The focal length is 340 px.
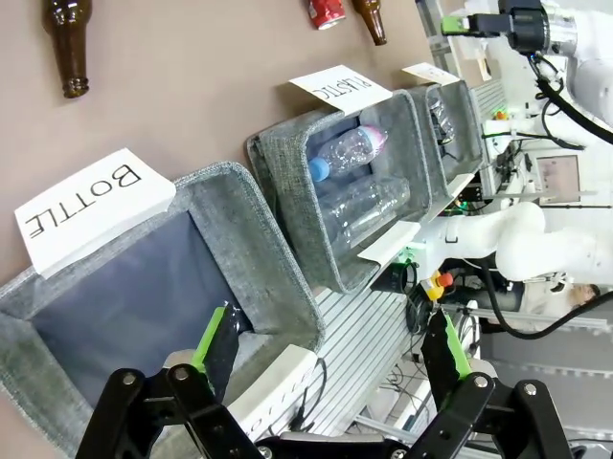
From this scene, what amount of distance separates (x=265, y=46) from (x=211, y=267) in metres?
0.32

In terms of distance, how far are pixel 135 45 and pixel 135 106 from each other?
0.07 metres

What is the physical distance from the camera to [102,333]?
0.960 feet

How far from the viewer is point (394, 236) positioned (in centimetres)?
56.5

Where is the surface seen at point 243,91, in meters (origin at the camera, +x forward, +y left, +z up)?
(0.408, 0.090, 0.201)

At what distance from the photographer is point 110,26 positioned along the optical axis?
0.27 metres

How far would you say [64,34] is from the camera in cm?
21.2

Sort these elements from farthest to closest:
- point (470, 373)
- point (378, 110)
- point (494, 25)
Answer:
point (378, 110), point (494, 25), point (470, 373)

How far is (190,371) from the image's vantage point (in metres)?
0.10

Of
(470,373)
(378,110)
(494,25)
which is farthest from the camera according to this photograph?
(378,110)

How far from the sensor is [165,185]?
0.26 m

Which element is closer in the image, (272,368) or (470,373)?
(470,373)

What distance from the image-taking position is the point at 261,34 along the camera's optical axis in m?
0.42

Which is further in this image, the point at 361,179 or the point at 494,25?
the point at 361,179

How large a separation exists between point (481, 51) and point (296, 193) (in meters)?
2.22

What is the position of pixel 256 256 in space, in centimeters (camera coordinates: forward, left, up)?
(37.0, 6.2, -1.0)

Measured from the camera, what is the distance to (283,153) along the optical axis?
383 millimetres

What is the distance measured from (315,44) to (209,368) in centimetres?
55.5

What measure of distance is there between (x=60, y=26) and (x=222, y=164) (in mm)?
217

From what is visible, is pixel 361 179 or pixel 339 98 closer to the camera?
pixel 339 98

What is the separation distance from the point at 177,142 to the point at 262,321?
0.23 metres

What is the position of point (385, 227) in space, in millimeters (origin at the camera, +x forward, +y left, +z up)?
(607, -129, 36)

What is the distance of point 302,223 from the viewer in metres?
0.41
